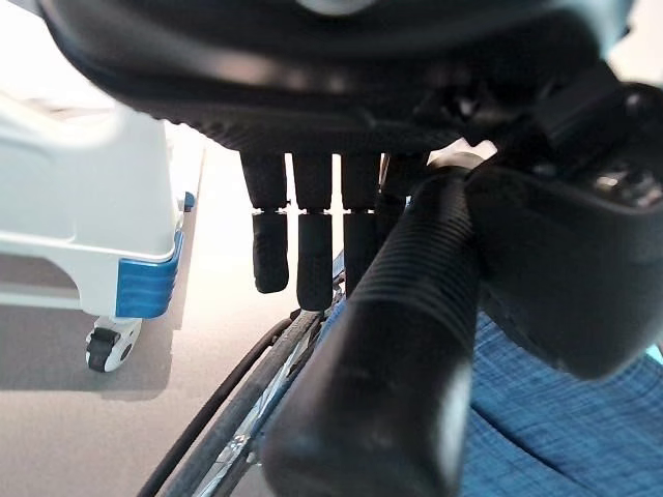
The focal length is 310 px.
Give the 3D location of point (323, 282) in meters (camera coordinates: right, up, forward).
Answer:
(-0.010, -0.009, 0.135)

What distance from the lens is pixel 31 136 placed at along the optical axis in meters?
0.258

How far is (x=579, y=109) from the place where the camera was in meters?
0.045

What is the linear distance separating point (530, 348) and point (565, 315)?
14mm

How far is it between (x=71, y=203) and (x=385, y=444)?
37.5 cm

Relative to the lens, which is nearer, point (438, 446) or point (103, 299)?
point (438, 446)

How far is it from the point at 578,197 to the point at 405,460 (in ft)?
0.141

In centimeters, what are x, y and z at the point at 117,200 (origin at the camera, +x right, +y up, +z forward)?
(-22.3, 5.8, 30.6)

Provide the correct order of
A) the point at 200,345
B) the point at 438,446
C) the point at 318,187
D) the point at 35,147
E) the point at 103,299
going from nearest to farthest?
the point at 438,446 → the point at 318,187 → the point at 35,147 → the point at 103,299 → the point at 200,345

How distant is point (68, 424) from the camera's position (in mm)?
519

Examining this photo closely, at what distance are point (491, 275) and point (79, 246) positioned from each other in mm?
406

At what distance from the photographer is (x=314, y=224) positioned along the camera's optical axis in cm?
12.7

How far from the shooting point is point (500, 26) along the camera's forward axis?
0.139 ft

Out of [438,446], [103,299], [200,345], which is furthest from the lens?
[200,345]

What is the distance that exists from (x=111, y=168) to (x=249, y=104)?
1.019ft

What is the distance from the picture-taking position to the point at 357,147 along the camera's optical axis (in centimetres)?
7.2

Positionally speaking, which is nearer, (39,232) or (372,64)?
(372,64)

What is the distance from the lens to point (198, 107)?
0.178 feet

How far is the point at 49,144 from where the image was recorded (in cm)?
26.4

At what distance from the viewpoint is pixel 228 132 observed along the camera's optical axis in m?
0.065

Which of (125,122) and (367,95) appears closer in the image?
(367,95)

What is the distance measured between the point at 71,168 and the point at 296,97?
33.0cm

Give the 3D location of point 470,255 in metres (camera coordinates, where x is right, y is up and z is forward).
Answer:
(0.025, 0.001, 0.062)
